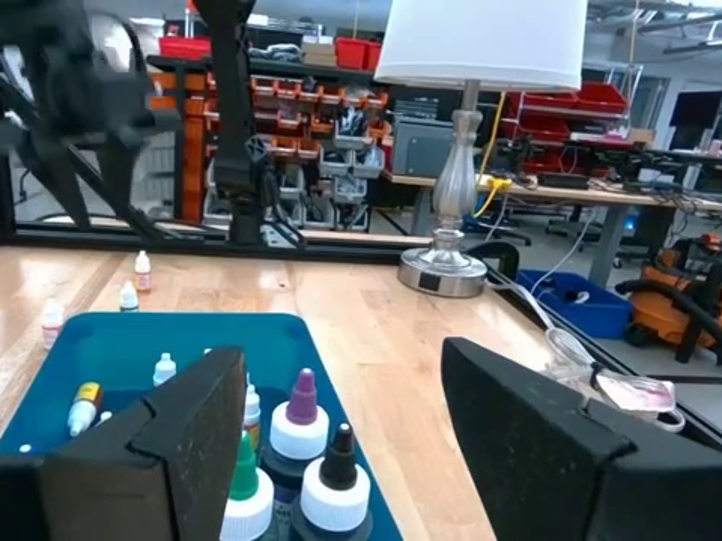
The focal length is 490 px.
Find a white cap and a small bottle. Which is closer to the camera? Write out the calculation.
White cap: at (334, 508), depth ≈ 18.8 cm
Small bottle: at (83, 411), depth ≈ 34.8 cm
Compare the depths: 18.8 < 34.8
Answer: white cap
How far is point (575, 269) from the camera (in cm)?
319.1
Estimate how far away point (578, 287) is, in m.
2.66
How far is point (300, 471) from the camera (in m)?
0.22
